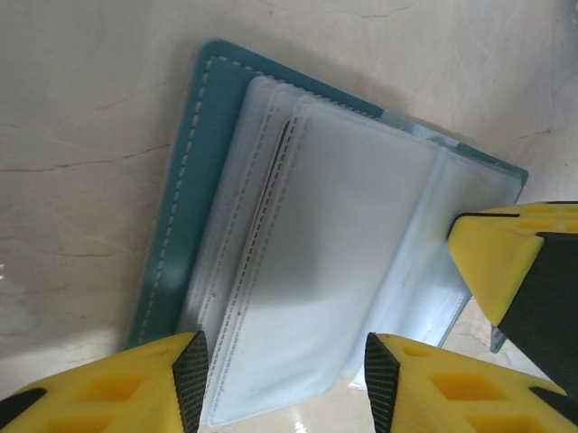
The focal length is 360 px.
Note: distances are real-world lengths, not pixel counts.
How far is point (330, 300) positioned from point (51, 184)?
81 millimetres

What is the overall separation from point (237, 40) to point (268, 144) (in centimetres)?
2.6

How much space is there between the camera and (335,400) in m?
0.169

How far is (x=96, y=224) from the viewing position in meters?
0.084

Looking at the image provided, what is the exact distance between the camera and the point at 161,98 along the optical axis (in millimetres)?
79

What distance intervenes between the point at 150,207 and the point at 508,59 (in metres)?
0.133

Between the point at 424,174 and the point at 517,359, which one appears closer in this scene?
the point at 424,174

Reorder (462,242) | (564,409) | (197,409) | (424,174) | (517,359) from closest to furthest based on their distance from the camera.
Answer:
(564,409), (197,409), (424,174), (462,242), (517,359)

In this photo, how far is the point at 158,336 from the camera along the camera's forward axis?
0.099 meters

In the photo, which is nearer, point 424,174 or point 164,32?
point 164,32

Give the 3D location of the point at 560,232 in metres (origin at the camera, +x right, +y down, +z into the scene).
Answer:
(0.086, 0.005, 0.109)

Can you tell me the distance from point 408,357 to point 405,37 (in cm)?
8.8

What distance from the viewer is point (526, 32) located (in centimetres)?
12.6

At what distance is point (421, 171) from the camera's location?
113mm

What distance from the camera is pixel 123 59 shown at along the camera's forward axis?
0.240ft

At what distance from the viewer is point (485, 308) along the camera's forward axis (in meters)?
0.123

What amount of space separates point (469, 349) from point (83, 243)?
226 millimetres

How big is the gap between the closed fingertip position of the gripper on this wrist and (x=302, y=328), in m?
0.016

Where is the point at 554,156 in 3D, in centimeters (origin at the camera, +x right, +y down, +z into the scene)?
(13.1, -3.0, 17.1)

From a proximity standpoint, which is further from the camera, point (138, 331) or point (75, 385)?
point (138, 331)

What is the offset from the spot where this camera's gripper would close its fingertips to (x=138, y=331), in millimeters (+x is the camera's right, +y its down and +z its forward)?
(-41, -3, 6)

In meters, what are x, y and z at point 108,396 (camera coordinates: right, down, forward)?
(-0.034, 0.035, 0.069)

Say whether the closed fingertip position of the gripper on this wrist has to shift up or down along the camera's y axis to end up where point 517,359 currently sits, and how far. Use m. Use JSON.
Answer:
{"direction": "down", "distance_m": 0.075}

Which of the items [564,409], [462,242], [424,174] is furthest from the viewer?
[462,242]

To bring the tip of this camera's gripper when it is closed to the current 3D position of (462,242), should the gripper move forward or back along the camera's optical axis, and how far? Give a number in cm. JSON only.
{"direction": "forward", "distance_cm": 4.3}

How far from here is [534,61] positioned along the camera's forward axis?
0.441 ft

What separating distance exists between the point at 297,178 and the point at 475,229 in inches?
3.22
